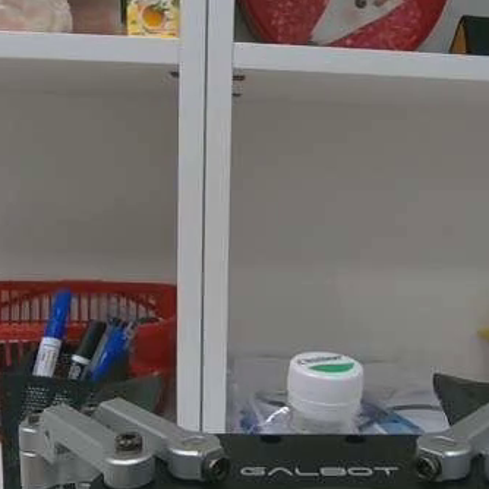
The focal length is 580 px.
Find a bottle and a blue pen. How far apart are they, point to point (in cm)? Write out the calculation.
Bottle: pixel (325, 381), depth ≈ 23.7 cm
Blue pen: pixel (49, 352), depth ≈ 45.1 cm
Gap across the image ≈ 19.9 cm
Depth gap = 45.1 − 23.7 = 21.4 cm
Distance = √(gap across the image² + depth gap²) = √(19.9² + 21.4²) = 29.2 cm
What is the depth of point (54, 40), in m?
0.397
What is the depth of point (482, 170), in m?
0.680
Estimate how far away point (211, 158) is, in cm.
42.0
